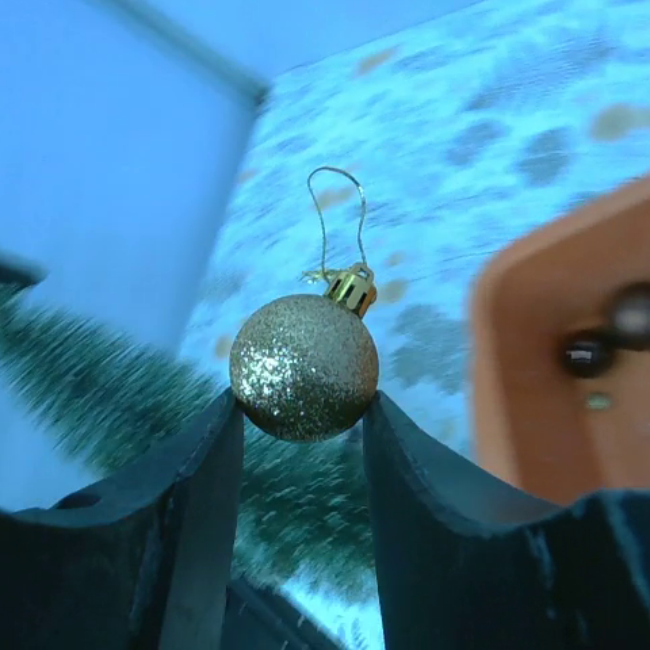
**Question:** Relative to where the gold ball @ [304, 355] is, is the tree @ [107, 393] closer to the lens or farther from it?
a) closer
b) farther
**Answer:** b

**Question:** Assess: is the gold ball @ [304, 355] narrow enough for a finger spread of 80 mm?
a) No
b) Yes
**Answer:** b

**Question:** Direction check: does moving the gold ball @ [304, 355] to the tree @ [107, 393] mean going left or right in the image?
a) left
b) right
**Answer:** a

